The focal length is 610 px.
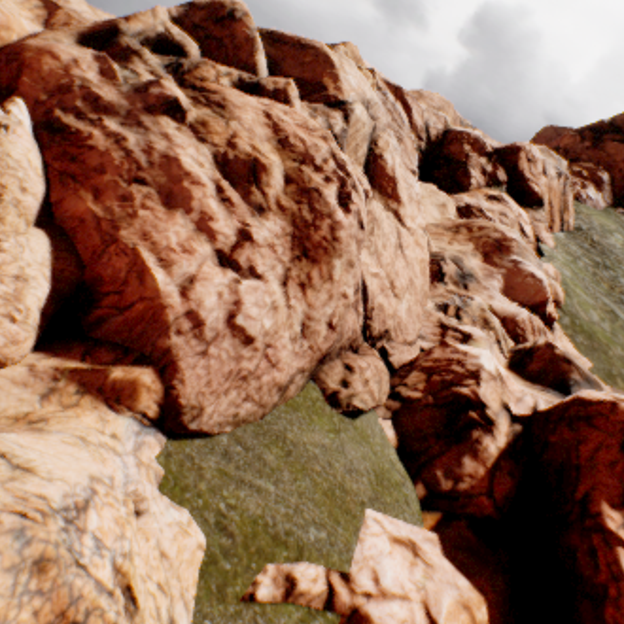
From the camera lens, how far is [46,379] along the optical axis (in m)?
9.73

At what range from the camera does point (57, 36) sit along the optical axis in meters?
13.2

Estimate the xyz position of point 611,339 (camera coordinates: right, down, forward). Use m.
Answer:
(15.93, 1.42, 30.56)

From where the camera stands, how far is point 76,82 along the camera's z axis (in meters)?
12.4

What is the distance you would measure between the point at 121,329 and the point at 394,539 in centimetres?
579

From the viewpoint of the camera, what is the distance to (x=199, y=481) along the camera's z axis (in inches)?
392

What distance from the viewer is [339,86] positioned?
17.3 metres

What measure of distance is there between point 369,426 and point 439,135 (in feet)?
101

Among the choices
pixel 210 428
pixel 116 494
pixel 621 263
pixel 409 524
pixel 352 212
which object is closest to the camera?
pixel 116 494

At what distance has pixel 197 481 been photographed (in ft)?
32.7

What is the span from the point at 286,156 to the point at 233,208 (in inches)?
87.2

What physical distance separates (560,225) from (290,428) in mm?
36318

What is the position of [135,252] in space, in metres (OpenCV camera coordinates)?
(-2.90, -1.07, 10.64)

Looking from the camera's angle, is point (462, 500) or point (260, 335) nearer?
point (260, 335)

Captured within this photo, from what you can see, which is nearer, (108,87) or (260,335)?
(260,335)

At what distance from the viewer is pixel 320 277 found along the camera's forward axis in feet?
41.1

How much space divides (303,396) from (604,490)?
20.3 ft

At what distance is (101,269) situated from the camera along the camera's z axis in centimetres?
1090

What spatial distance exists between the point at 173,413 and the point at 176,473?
36.9 inches

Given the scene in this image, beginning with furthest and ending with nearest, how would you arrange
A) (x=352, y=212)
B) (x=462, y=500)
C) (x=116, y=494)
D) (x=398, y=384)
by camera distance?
(x=398, y=384), (x=352, y=212), (x=462, y=500), (x=116, y=494)

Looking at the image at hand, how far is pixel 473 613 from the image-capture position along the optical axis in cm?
1050

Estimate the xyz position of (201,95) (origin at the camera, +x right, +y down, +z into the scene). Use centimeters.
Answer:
(-246, -497, 1375)

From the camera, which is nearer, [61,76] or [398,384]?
[61,76]
